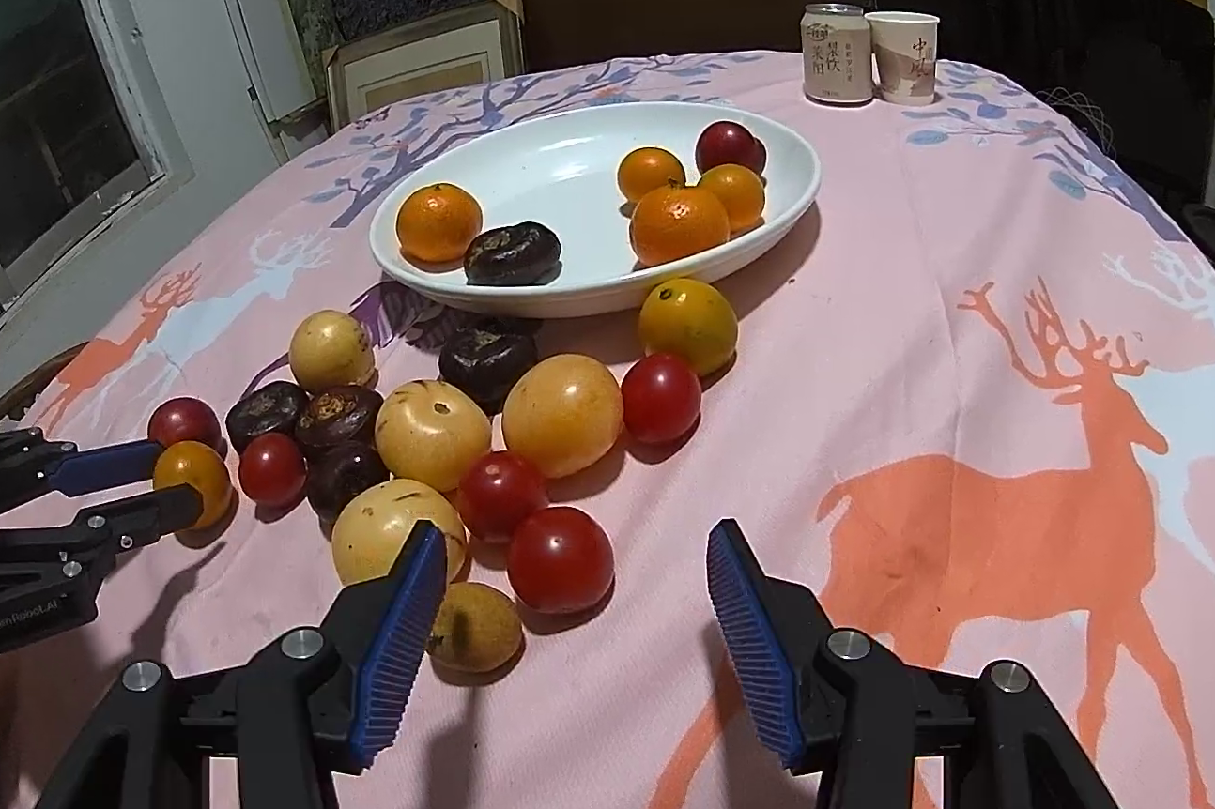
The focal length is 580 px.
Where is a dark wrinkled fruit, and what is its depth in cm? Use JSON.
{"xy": [520, 252], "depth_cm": 26.6}
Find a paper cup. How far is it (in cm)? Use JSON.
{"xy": [901, 37], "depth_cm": 37.7}
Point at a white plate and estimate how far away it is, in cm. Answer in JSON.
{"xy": [552, 168], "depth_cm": 39.5}
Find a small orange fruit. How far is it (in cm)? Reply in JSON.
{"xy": [437, 222], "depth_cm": 28.9}
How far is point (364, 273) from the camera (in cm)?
35.3
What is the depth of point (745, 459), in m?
0.186
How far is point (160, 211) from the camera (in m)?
1.135
